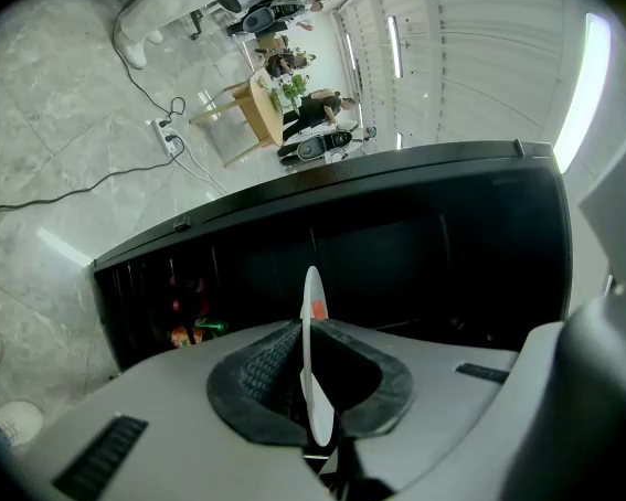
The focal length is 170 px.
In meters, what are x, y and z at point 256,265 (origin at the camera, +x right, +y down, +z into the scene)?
(-0.154, 0.042, 0.443)

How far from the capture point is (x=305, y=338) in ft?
0.33

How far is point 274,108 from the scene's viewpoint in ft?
3.23

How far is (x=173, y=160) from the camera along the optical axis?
1.986ft

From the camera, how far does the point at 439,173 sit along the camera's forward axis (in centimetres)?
11.5

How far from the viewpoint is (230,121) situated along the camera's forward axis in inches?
44.33

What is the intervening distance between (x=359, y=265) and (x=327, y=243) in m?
0.10

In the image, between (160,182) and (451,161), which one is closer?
(451,161)

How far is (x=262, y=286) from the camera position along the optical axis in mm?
446

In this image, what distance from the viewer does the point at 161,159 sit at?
0.54 m

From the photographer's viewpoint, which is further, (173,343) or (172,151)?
(172,151)

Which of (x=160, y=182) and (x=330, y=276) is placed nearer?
(x=330, y=276)

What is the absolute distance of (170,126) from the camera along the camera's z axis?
0.55 meters

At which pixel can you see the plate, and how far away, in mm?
[307,347], 99 mm

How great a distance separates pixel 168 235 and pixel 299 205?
0.17 m

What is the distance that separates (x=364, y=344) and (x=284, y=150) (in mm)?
2824

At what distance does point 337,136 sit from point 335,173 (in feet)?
8.62

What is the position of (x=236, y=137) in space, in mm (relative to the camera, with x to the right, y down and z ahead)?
(-675, -1009, 1218)
